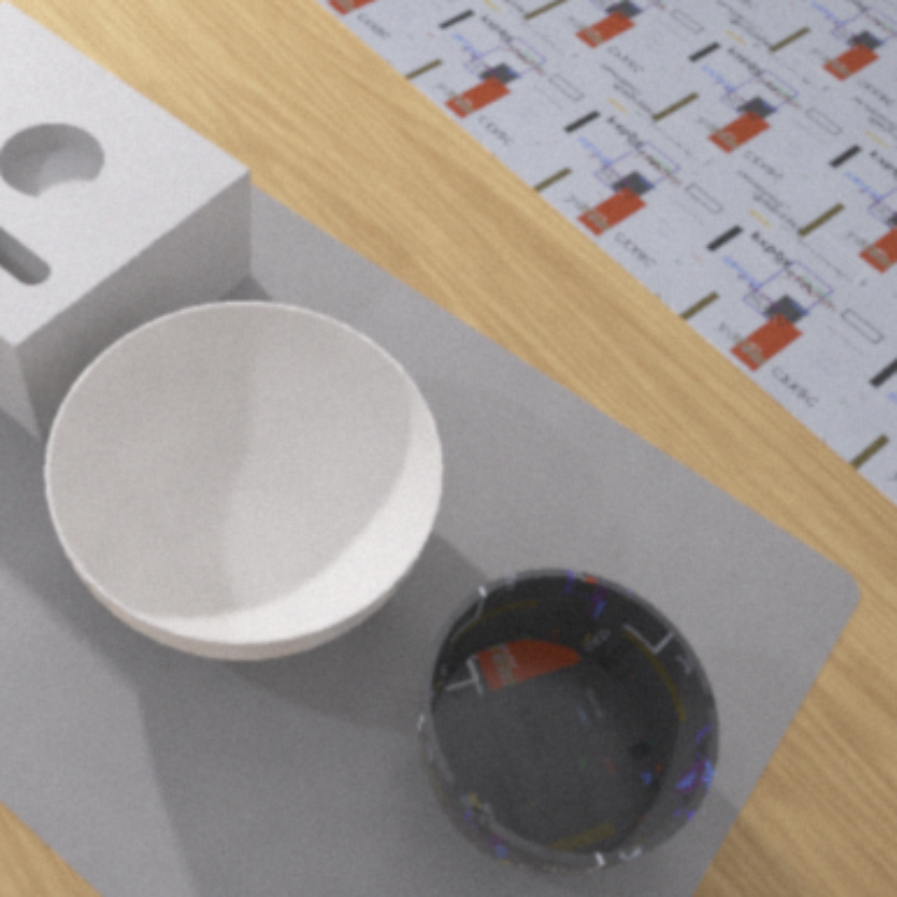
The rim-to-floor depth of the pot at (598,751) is 5 centimeters.
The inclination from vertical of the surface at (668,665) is 6°.
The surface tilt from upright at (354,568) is 53°.
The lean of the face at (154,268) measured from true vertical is 0°.
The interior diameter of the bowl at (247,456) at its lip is 14 centimeters.
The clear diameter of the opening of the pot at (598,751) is 9 centimeters.
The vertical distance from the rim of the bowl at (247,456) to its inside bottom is 6 centimeters.
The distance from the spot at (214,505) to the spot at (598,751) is 18 centimeters.
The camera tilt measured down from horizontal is 58°.
